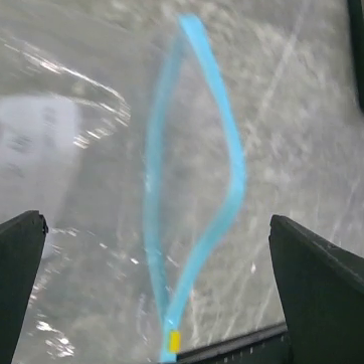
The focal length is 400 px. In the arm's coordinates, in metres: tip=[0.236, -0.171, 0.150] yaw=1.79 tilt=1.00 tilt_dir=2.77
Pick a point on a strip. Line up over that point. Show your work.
Strip: pixel (236, 168)
Going straight down, the gripper lands at: (23, 183)
Gap right in the image ~ 0.204 m
Gap up in the image ~ 0.001 m
Image right, in the arm's axes = (cos(yaw), sin(yaw)) = (cos(1.79), sin(1.79)) = (-0.217, 0.976)
Image up, in the arm's axes = (-sin(yaw), cos(yaw)) = (-0.976, -0.217)
Move = gap right * image right + gap up * image up = 0.204 * (-0.217, 0.976) + 0.001 * (-0.976, -0.217) = (-0.045, 0.199) m
Goal = tip + move = (0.236, -0.171) + (-0.045, 0.199) = (0.191, 0.028) m
Distance to move = sqrt((-0.045)**2 + 0.199**2) = 0.204 m
Already lined up (within 0.02 m)? 0.204 >= 0.02, so no
